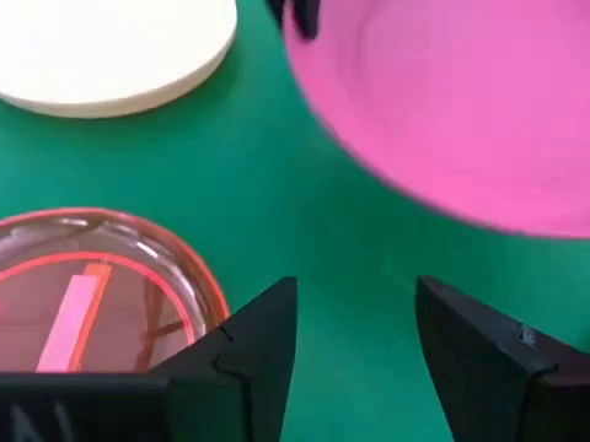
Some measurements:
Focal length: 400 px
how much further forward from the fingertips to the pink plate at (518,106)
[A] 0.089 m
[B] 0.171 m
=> [A] 0.089 m
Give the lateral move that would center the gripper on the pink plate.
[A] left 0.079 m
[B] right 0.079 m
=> [B] right 0.079 m
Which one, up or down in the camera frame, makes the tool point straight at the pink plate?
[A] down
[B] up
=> [B] up
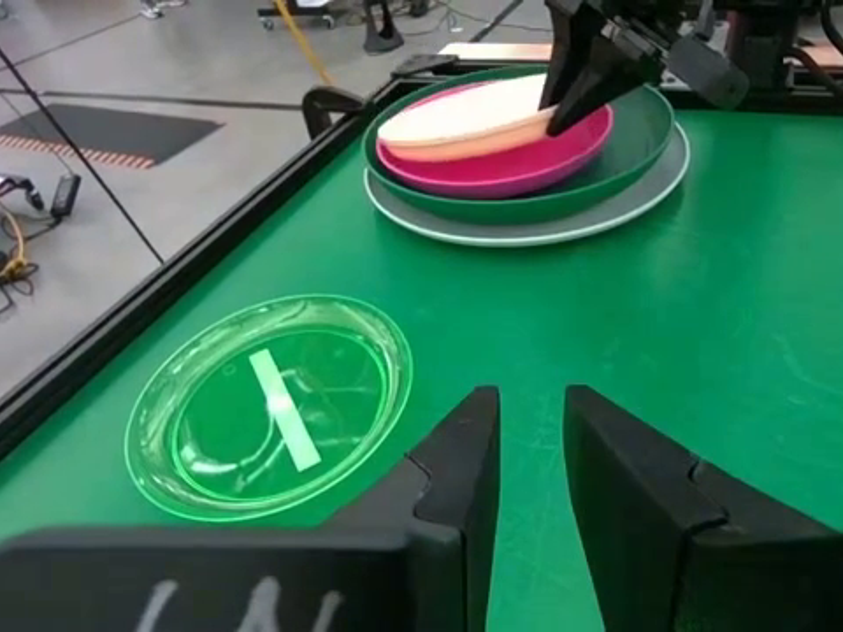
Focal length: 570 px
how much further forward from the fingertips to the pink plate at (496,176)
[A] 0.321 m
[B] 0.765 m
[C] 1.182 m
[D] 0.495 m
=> [A] 0.321 m
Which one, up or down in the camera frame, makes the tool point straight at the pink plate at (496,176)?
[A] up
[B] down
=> [A] up
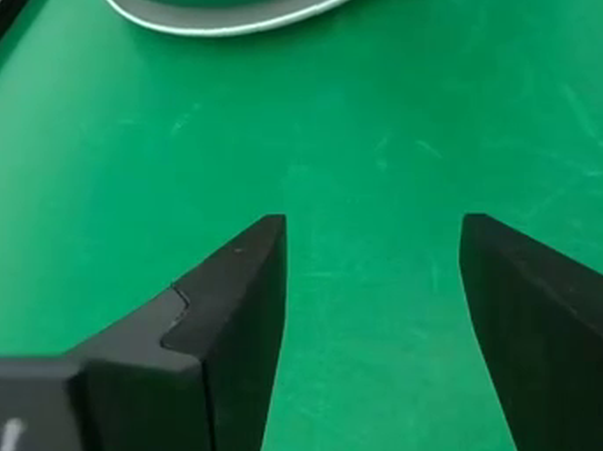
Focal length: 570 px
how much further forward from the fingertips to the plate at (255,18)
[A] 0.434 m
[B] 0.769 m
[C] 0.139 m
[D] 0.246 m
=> [D] 0.246 m
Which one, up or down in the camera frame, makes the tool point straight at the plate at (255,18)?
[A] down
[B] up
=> [B] up
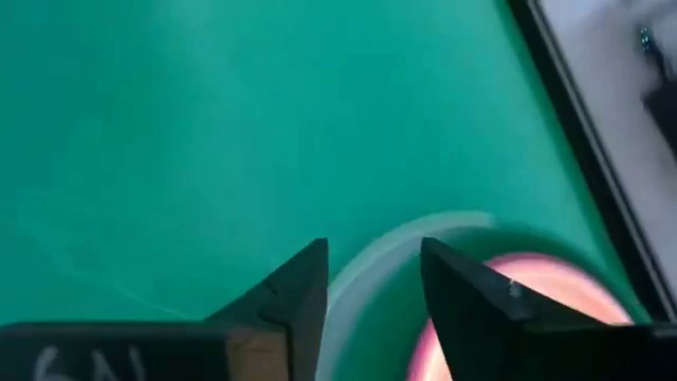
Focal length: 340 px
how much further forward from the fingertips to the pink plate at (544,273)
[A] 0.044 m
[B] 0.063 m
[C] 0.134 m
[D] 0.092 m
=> [D] 0.092 m
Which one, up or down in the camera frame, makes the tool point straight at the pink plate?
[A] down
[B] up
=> [A] down
